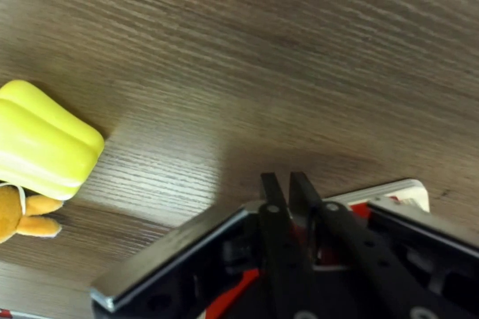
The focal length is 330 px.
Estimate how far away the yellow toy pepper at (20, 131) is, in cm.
16.7
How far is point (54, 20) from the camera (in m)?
0.16
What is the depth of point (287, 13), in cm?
15.2
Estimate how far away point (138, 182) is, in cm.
21.6
